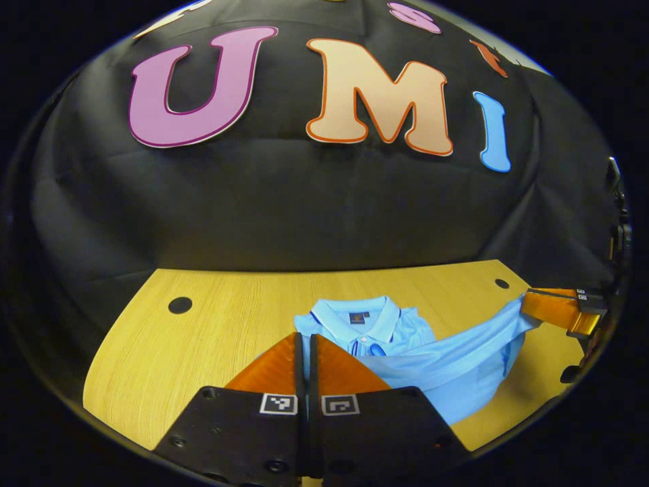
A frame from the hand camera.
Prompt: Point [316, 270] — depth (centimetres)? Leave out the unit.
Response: 50

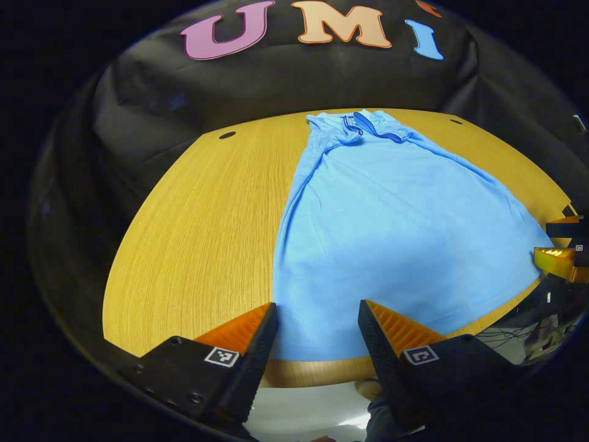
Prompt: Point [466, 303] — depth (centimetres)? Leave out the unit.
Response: 10

